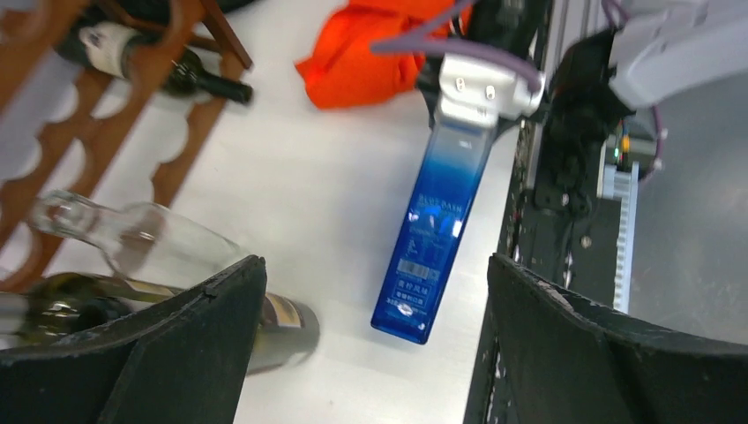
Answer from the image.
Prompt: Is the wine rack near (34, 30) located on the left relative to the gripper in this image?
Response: yep

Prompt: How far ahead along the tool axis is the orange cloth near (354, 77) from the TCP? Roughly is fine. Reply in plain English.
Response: Approx. 15 inches.

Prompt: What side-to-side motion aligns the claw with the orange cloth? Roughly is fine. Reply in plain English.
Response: Approximately 1 inch to the left.

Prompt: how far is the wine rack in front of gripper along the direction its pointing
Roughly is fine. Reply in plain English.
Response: 9 inches more.

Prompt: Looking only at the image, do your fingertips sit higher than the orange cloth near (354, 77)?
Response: Nope.

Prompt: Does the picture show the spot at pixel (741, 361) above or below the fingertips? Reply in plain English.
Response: In the picture, the spot at pixel (741, 361) is below the fingertips.

